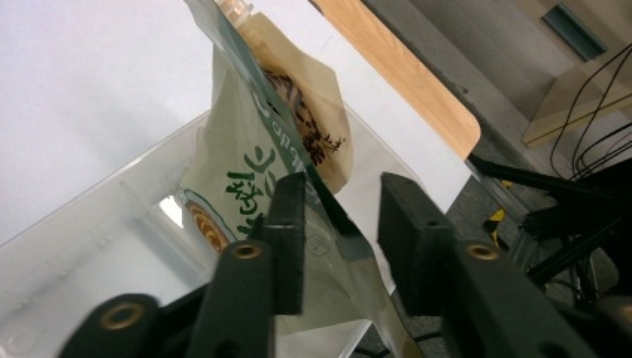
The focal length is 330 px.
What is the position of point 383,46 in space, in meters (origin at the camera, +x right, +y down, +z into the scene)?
(0.082, -0.157, 0.386)

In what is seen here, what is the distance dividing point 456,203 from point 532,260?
33.6cm

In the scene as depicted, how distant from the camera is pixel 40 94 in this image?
222mm

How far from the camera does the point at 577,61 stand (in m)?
1.08

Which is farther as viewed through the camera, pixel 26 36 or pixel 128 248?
pixel 26 36

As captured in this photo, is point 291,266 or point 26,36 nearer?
point 291,266

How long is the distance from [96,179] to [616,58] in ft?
4.60

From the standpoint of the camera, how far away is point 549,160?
4.445 ft

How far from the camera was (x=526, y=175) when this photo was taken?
108.9 centimetres

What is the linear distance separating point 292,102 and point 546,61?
2.01m

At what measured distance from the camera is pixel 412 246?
75 millimetres

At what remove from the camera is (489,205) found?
1.18m

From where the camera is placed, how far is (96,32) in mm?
251

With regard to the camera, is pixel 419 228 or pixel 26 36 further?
pixel 26 36

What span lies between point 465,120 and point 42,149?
407 mm

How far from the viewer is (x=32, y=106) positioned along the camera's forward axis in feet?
0.71

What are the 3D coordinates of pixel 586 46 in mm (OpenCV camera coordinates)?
(875, -424, 1037)
